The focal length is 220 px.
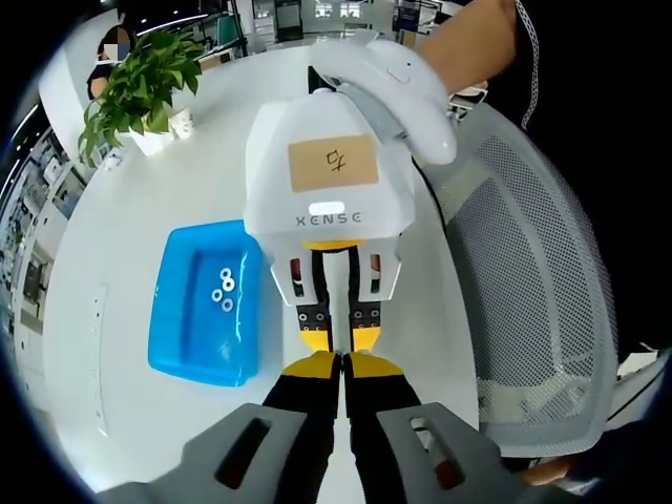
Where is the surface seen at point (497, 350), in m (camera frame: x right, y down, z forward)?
(0.183, 0.114, 0.194)

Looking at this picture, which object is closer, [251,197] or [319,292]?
[251,197]

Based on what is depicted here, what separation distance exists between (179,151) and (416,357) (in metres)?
0.611

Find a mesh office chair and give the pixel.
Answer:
[525, 273]

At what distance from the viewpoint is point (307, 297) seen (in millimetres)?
147

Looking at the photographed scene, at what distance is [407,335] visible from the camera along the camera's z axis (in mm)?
215

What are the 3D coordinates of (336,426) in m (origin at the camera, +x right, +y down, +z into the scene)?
(-0.004, 0.171, 0.169)

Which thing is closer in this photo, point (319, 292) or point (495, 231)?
point (319, 292)

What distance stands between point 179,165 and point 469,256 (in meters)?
0.567

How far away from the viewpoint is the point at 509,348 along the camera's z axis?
17.9 cm

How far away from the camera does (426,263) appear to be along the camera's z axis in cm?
25.4

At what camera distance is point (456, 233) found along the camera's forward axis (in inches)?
11.62

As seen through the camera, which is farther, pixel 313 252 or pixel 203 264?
pixel 203 264

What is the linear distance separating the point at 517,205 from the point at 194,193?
482mm

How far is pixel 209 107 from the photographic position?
49.7cm

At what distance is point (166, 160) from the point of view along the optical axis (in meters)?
0.374

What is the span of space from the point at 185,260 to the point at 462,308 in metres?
0.348

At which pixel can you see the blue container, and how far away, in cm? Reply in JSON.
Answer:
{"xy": [180, 316], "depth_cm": 20.9}

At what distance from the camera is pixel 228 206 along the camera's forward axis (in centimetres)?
29.6
